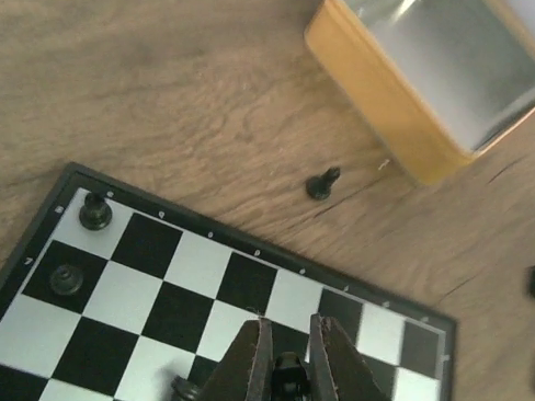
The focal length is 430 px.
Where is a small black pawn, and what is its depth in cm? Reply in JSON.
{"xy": [318, 185], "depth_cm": 31.8}
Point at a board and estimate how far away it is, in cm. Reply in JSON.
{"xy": [45, 370], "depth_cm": 20.6}
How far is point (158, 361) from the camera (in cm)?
22.6
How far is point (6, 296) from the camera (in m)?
0.212
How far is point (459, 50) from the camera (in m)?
0.463
